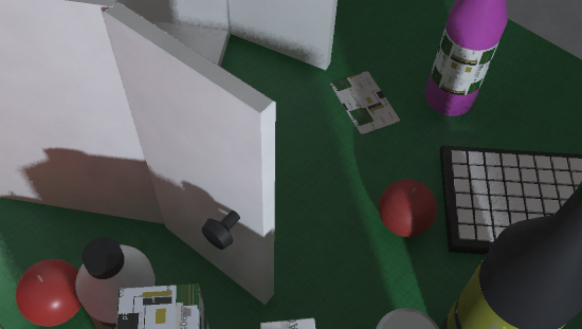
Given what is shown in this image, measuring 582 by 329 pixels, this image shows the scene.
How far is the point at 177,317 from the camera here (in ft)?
1.506

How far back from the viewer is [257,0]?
2.520 feet

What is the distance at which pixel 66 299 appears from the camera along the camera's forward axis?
593 mm

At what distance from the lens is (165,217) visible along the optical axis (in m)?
0.659

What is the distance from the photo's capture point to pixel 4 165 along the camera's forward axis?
639mm

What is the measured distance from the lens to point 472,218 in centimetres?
68.4

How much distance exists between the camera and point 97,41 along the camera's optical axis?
458 mm

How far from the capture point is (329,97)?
790 mm

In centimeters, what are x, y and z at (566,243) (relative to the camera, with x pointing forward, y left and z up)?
(41.4, -17.7, -5.1)

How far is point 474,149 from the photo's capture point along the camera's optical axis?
736 mm

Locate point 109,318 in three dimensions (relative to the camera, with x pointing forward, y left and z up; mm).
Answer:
(524, 148, -126)
